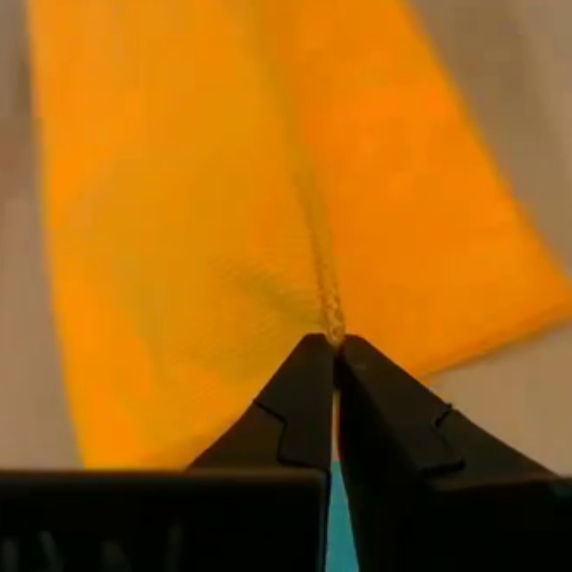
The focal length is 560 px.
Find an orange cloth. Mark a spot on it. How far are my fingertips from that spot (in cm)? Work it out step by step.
Where the fingertips would meet: pixel (334, 364), depth: about 11.0 cm
Orange cloth: pixel (274, 186), depth: about 25.7 cm
Forward = object depth - fingertip depth = 25.7 - 11.0 = 14.7 cm
Right of the fingertips: about -1.4 cm
Down from the fingertips: about -5.6 cm
Straight-line distance = sqrt(forward^2 + right^2 + down^2) = sqrt(14.7^2 + (-1.4)^2 + (-5.6)^2) = 15.8 cm
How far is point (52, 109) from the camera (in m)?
0.278
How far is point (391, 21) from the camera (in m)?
0.304
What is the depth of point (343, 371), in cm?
8.9
